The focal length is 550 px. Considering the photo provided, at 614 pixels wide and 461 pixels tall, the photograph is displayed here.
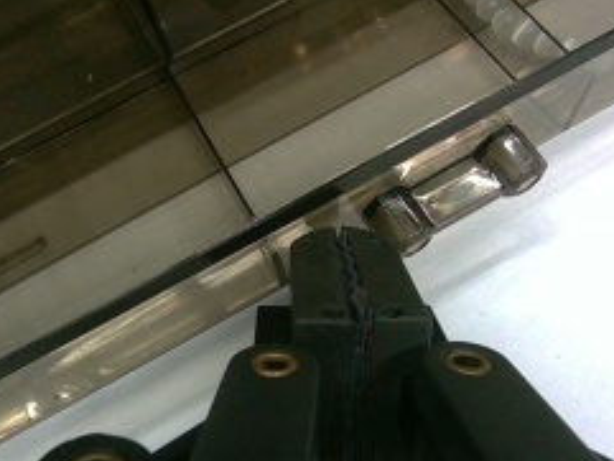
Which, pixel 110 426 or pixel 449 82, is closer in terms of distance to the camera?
pixel 110 426

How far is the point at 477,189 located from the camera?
0.091 m

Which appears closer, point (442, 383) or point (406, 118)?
point (442, 383)

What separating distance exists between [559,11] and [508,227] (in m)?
0.062

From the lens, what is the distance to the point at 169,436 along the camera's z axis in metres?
0.108

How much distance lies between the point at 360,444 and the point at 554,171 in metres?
0.084

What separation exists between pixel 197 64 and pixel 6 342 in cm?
8.2

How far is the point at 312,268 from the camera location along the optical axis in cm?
7.8

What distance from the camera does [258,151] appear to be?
0.133m

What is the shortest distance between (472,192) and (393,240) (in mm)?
15

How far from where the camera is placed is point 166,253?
0.125 m

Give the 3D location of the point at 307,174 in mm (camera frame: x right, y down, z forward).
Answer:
(0, -13, 130)

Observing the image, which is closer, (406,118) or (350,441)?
(350,441)

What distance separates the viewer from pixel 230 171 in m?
0.132

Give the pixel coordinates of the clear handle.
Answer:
(459, 187)

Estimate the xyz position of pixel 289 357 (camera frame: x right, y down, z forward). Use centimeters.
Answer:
(-0.2, 1.5, 6.4)

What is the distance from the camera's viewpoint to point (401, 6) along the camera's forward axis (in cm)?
14.7

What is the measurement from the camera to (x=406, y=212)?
89 mm
